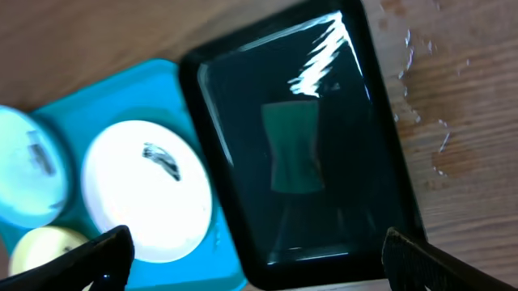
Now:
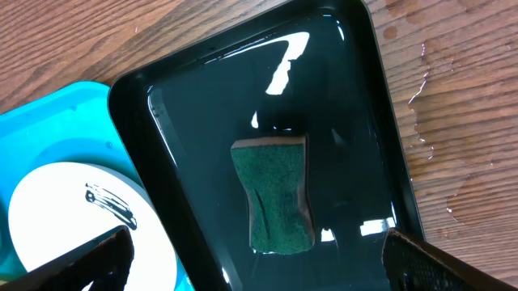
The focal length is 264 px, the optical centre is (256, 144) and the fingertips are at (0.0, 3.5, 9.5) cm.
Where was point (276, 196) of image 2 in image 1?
[294, 144]
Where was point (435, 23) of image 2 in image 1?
[416, 16]
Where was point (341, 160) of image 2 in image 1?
[345, 122]
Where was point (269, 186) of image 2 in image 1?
[289, 136]
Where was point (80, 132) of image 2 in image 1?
[148, 100]
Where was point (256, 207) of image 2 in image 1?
[278, 154]
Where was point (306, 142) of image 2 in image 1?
[318, 105]
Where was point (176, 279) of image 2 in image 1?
[208, 220]
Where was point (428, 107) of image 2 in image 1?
[413, 80]
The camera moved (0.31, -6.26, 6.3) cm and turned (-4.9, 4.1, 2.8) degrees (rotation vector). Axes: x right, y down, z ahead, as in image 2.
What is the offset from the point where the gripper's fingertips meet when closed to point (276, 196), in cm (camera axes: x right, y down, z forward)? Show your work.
In image 1: (294, 144)
Lens distortion: small
Without the rotation = (294, 144) rotated by (4.9, -4.1, -2.8) degrees = (274, 120)
Shift in y = 120 − 196 = -76 px
Pixels from centre = 120 − 144 = -24 px
Depth = (focal length × move down − pixels from centre × move ahead) / shift = (264 × (-6.26) − (-24) × 6.3) / (-76) = (-1652.64 − (-151.2)) / (-76) = -1501.44 / (-76) = 19.8 cm
Right of the camera = (x − centre x) × depth / focal length = (276 − 256) × 19.8 / 264 = 1.5 cm
Down from the camera = (y − centre y) × depth / focal length = (196 − 144) × 19.8 / 264 = 3.9 cm
From the fingertips = (right, down, depth) − fingertips = (1.5, 3.9, 19.8) − (0.0, 3.5, 9.5) = (1.5, 0.4, 10.3) cm
Between the fingers? no
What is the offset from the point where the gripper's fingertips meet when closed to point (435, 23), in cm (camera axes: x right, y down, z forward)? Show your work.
In image 1: (416, 16)
Lens distortion: small
Without the rotation = (416, 16) rotated by (4.9, -4.1, -2.8) degrees = (391, -15)
Shift in x = 391 − 435 = -44 px
Pixels from centre = 391 − 256 = 135 px
Depth = (focal length × move right − pixels from centre × move ahead) / shift = (264 × 0.31 − 135 × 6.3) / (-44) = (81.84 − 850.5) / (-44) = -768.66 / (-44) = 17.5 cm
Right of the camera ≈ 12.1 cm
Down from the camera ≈ -8.2 cm
From the fingertips = (right, down, depth) − fingertips = (12.1, -8.2, 17.5) − (0.0, 3.5, 9.5) = (12.1, -11.7, 8.0) cm
Between the fingers? no
